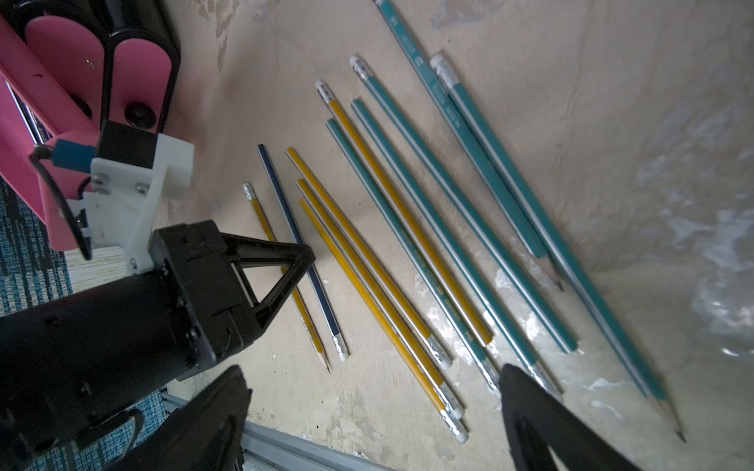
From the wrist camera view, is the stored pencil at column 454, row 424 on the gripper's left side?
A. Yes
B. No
B.

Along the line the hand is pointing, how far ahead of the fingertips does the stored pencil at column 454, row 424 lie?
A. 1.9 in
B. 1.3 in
B.

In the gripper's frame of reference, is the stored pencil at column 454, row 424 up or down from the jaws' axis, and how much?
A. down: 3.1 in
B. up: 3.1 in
A.

